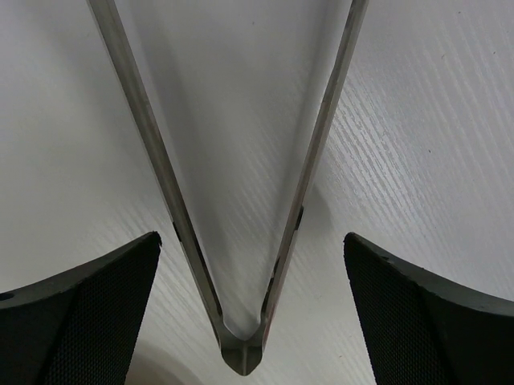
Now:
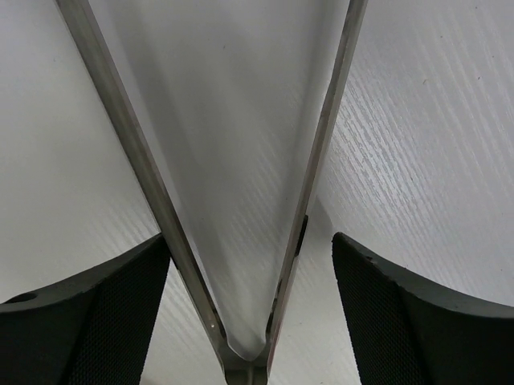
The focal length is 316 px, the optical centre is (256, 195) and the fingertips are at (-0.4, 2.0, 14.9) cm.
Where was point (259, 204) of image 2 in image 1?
[260, 189]
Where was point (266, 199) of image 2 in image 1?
[267, 184]
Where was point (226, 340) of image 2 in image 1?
[222, 319]
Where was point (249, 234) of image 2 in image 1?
[247, 219]
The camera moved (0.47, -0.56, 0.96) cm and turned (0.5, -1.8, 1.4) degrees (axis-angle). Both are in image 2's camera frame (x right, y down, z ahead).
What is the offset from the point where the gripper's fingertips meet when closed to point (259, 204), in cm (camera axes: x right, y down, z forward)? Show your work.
Match in image 1: (260, 189)
Lens distortion: small
With the camera's turn undone = (260, 189) rotated by (-0.5, 1.8, -1.4) degrees = (270, 192)
Shift in y = 192 - 204 = -12 px
Pixels from centre = 192 - 195 = -3 px
Depth = (focal length * move down - pixels from centre * move ahead) / shift = (316 * (-0.56) - (-3) * 0.96) / (-12) = (-176.96 - (-2.88)) / (-12) = -174.08 / (-12) = 14.5 cm
Right of the camera = (x - centre x) * depth / focal length = (259 - 256) * 14.5 / 316 = 0.1 cm
Down from the camera = (y - centre y) * depth / focal length = (204 - 195) * 14.5 / 316 = 0.4 cm
From the fingertips = (right, down, depth) - fingertips = (0.1, 0.4, 14.5) - (-0.4, 2.0, 14.9) = (0.5, -1.6, -0.4) cm
Would closing now pinch that exact spot? maybe
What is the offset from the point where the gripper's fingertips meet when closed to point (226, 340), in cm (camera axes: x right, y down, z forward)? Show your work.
Match in image 1: (222, 319)
Lens distortion: small, but the parallax is too slight for a reliable depth
Depth by eye ~ 17.3 cm
Right of the camera = (x - centre x) * depth / focal length = (226 - 256) * 17.3 / 316 = -1.6 cm
Down from the camera = (y - centre y) * depth / focal length = (340 - 195) * 17.3 / 316 = 7.9 cm
From the fingertips = (right, down, depth) - fingertips = (-1.6, 7.9, 17.3) - (-0.4, 2.0, 14.9) = (-1.2, 5.9, 2.4) cm
Would closing now pinch that exact spot? no
